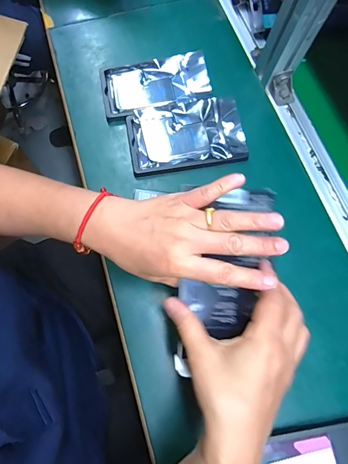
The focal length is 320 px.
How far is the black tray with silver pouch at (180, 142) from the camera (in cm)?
45.9
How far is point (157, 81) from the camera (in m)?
0.479
